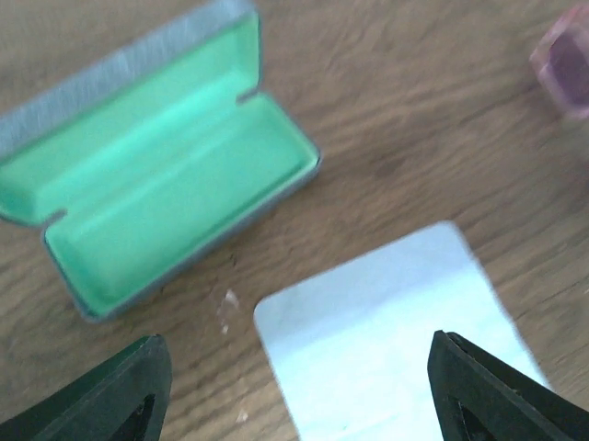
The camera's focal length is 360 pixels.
fingers -> the green-lined case located at (158,151): lateral, vertical, depth?
Answer: 86mm to the left, 20mm up, 146mm forward
